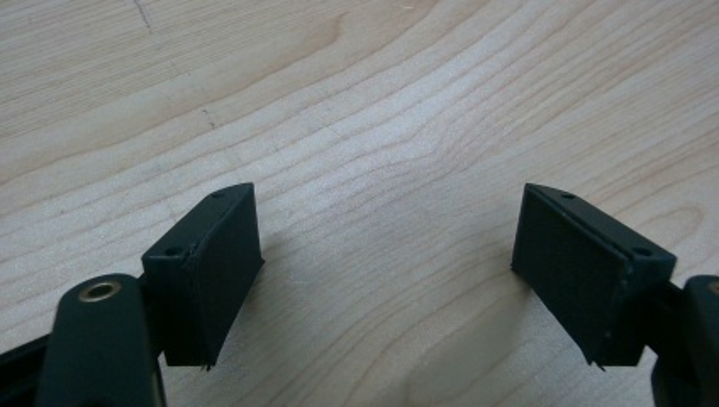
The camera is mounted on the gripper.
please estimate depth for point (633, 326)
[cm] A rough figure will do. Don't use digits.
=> six centimetres
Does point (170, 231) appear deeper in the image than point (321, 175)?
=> no
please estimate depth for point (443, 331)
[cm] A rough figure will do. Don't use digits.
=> nine centimetres
